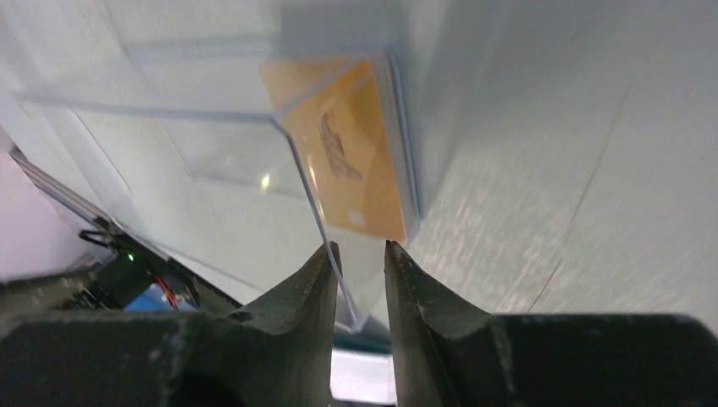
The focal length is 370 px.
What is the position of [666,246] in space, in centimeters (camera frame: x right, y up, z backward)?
(10.2, -1.4, -12.1)

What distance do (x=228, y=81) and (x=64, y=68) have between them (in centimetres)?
19.1

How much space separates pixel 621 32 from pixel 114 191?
479mm

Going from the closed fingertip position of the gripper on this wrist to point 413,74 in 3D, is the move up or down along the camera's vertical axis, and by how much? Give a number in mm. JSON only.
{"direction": "up", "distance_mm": 64}

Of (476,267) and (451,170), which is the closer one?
(451,170)

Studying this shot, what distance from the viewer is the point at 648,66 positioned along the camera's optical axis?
94mm

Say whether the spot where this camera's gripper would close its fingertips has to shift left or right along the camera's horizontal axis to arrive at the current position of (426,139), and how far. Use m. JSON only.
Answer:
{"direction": "right", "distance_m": 0.026}

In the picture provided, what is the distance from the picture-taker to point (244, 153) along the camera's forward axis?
0.221m

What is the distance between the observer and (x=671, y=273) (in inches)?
4.96

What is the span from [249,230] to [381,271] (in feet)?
0.404

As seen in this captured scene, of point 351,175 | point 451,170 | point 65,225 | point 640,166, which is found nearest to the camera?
point 640,166

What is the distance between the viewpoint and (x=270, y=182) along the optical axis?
0.746 ft

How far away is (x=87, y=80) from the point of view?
273mm

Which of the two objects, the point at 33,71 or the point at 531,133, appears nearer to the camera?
the point at 531,133

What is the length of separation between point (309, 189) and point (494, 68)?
0.401ft

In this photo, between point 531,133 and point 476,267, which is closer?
point 531,133

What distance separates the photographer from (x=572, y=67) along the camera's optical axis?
103 mm

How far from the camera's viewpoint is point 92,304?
452 mm

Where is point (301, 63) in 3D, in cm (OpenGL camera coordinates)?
(-2.5, 6.0, -15.4)

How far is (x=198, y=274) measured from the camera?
446 millimetres

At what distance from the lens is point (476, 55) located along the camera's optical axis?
4.52 inches

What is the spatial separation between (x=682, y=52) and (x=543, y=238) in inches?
3.02

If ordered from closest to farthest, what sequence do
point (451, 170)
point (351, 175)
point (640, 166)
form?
1. point (640, 166)
2. point (451, 170)
3. point (351, 175)

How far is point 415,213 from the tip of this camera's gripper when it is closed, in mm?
40

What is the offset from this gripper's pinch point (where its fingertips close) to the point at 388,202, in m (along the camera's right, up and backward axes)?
(0.013, 0.019, -0.024)

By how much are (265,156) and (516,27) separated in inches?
5.87

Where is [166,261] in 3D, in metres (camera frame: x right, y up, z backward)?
(-0.260, -0.075, -0.482)
